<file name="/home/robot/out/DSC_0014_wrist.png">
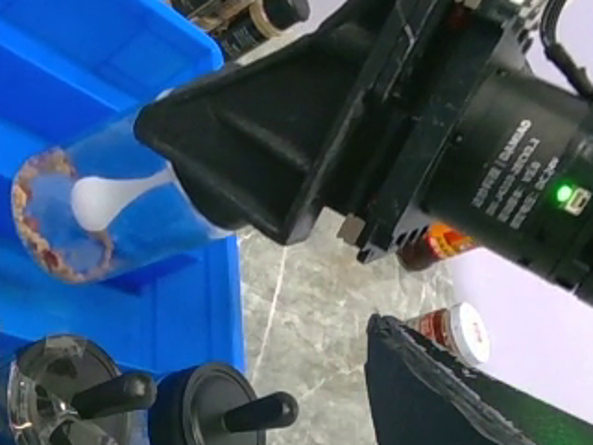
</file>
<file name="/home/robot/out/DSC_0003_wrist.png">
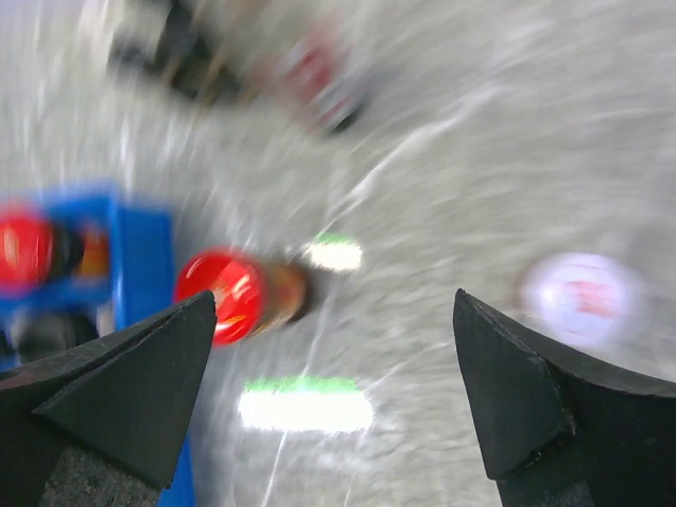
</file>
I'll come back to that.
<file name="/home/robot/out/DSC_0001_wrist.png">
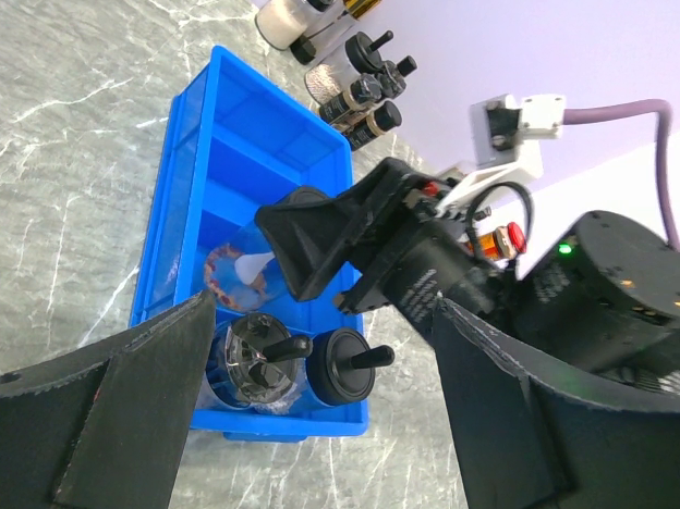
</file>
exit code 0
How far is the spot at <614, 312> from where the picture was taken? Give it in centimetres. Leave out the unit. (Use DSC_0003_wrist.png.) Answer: 26.1
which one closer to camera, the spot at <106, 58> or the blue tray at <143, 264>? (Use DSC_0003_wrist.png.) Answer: blue tray at <143, 264>
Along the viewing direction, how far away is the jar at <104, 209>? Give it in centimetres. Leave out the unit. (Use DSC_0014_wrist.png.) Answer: 27.8
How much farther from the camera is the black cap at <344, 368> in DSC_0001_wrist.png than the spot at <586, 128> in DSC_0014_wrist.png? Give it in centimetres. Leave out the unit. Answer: 11.7
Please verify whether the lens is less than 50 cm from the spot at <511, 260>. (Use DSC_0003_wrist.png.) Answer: yes
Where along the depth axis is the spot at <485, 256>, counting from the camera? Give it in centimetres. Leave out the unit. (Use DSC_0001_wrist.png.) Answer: 24.5
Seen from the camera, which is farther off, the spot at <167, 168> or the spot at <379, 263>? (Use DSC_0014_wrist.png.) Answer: spot at <379, 263>
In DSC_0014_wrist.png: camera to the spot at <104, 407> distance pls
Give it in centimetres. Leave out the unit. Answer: 26.2
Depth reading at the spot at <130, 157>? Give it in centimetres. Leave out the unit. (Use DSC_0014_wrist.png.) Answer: 27.2
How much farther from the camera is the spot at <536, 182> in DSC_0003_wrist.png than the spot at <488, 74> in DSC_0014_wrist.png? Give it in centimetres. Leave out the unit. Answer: 13.5
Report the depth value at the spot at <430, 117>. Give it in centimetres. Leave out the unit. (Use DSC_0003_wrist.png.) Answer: 39.2
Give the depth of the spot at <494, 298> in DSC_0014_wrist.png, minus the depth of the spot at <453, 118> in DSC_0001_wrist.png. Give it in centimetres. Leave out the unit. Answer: 19.4
